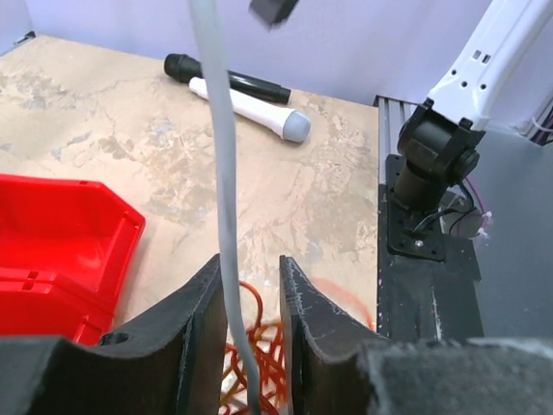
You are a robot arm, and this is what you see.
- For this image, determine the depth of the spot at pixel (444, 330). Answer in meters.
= 0.396
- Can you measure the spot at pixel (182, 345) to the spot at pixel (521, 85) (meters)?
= 0.790
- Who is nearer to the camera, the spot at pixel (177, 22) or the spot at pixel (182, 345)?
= spot at pixel (182, 345)
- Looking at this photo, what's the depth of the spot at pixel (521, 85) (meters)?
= 0.667
